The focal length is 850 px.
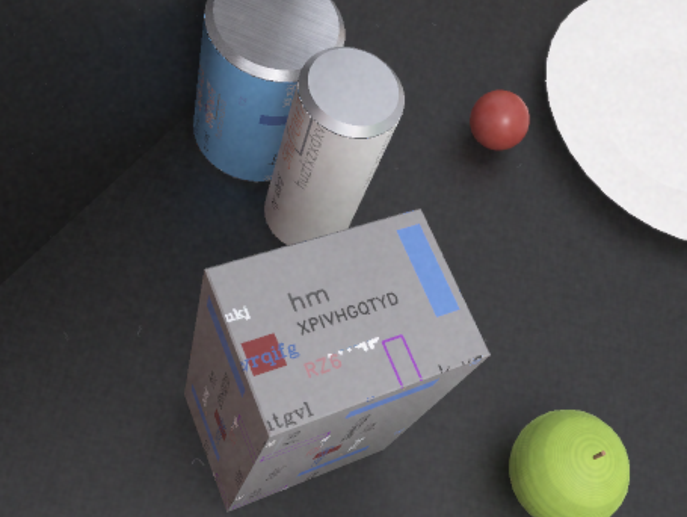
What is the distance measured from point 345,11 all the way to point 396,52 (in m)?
0.047

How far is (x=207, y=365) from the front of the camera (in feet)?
1.223

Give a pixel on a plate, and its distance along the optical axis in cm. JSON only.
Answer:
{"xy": [681, 117], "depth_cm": 63.1}

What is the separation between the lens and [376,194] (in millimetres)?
549

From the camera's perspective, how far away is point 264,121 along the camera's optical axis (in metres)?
0.471

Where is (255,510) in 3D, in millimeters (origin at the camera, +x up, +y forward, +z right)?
(-133, 449, -46)

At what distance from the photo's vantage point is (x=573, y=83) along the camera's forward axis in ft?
2.003

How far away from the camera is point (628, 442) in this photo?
20.14 inches

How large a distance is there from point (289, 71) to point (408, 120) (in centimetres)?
15.8

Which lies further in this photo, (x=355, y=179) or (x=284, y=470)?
(x=355, y=179)

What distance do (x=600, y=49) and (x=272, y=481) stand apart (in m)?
0.416

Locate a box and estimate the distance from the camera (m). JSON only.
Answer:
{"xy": [323, 352], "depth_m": 0.315}

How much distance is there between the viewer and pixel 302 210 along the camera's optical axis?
474mm

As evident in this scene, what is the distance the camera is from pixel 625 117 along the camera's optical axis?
24.35 inches

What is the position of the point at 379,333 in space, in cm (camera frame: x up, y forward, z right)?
(-2.9, 32.3, 1.4)

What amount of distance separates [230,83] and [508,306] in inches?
8.65

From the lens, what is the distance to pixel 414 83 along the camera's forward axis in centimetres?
59.4

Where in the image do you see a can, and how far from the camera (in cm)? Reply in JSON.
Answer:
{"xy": [257, 64], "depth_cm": 43.5}

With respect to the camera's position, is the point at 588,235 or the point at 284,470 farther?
the point at 588,235
